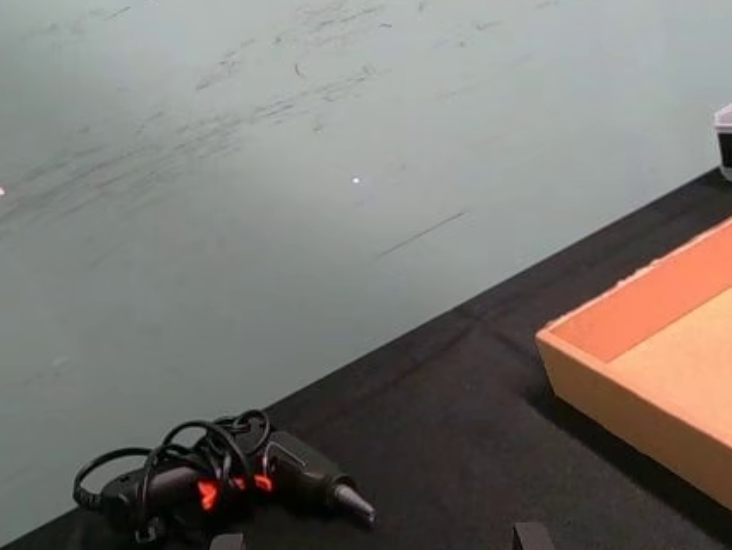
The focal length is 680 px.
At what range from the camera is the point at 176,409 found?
0.730 metres

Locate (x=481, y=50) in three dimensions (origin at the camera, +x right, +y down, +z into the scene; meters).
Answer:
(0.123, -0.238, 0.725)

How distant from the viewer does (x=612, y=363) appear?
1.195 ft

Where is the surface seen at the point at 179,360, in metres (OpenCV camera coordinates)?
(-0.198, 0.091, 0.715)

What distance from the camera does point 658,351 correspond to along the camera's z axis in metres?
0.360

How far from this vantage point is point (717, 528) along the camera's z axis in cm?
25.8

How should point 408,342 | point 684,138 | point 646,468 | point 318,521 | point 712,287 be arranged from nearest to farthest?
point 646,468 < point 318,521 < point 712,287 < point 408,342 < point 684,138

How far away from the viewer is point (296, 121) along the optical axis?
0.683 m

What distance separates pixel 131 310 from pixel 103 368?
0.069 m

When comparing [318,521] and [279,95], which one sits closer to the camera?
[318,521]

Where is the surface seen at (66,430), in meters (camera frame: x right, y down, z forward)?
(-0.314, 0.163, 0.698)

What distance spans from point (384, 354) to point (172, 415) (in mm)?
365

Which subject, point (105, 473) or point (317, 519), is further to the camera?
point (105, 473)

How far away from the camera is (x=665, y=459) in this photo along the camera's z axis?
29.0 cm

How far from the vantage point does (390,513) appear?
0.326 metres

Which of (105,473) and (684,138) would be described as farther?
(684,138)

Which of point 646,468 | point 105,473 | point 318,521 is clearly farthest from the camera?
point 105,473

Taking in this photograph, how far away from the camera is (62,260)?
2.129 feet

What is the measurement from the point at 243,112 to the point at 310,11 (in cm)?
11.7

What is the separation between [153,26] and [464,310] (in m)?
0.392

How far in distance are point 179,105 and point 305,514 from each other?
0.438m

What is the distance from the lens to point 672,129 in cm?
83.4

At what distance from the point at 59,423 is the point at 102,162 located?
276mm
